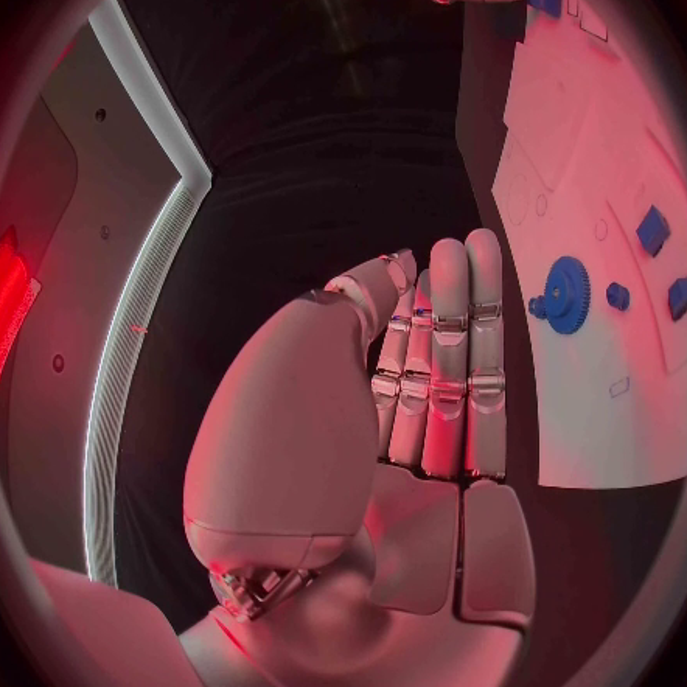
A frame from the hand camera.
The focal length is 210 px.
What's the camera depth reading for the spot at pixel (263, 209)?
About 0.976 m
What's the camera depth reading for the spot at pixel (266, 181)?
About 1.043 m
What's the camera depth reading for the spot at pixel (299, 286)?
About 0.774 m
What's the camera depth reading for the spot at pixel (510, 305)?
About 0.256 m
